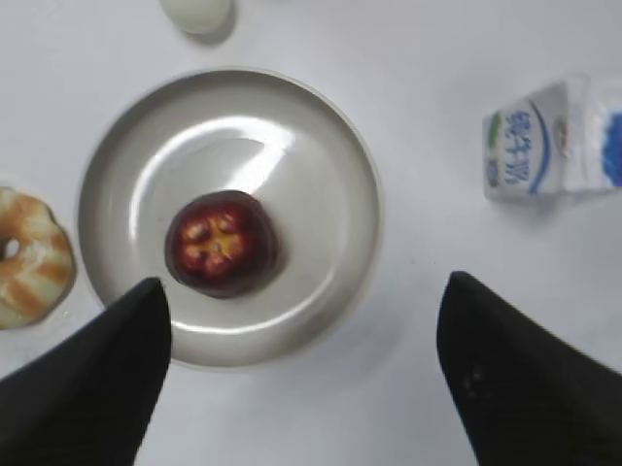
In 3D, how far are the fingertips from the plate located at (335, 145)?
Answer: roughly 0.219 m
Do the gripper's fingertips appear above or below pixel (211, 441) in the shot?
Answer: above
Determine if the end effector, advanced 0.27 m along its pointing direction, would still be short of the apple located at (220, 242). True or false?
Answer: false
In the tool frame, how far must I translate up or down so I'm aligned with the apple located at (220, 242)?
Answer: down: 0.056 m
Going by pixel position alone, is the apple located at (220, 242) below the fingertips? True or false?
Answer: false
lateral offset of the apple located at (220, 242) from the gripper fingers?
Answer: left: 0.049 m
